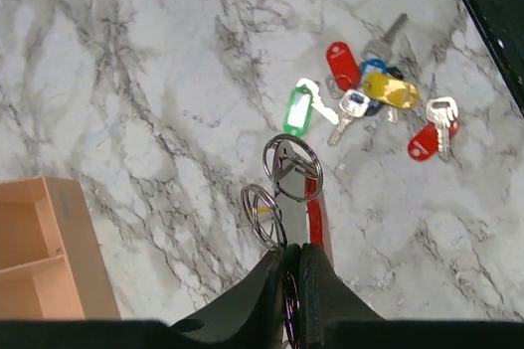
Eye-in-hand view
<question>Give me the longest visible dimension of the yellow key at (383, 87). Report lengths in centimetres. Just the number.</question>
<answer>4.8</answer>
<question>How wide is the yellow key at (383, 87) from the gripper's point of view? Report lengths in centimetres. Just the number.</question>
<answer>2.1</answer>
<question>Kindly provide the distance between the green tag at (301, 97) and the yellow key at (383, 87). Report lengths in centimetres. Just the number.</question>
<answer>7.4</answer>
